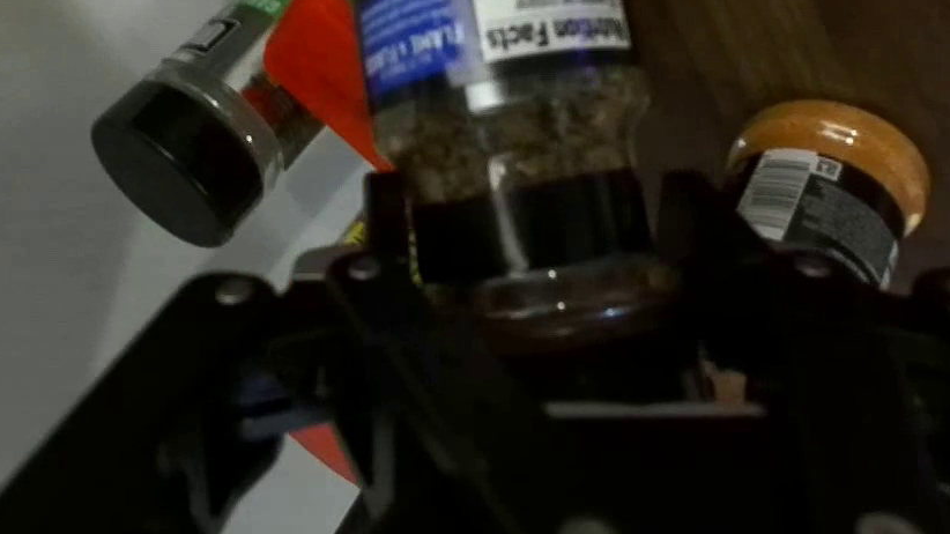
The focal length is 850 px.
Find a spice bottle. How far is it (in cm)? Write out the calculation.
Position in the image: (203, 135)
Edge pixels: (201, 29), (306, 146)
Apparent size = √((306 - 201)² + (146 - 29)²) = 157 px
Physical size ≈ 5.1 cm
Distance = focal length · physical size / apparent size = 850 · 5.1 / 157 = 27.6 cm
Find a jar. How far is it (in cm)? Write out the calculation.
Position in the image: (506, 91)
Edge pixels: (361, 50), (622, 5)
Apparent size = √((622 - 361)² + (50 - 5)²) = 265 px
Physical size ≈ 4.5 cm
Distance = focal length · physical size / apparent size = 850 · 4.5 / 265 = 14.4 cm
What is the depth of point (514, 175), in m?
0.14
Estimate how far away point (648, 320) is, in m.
0.13
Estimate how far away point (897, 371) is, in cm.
9.5
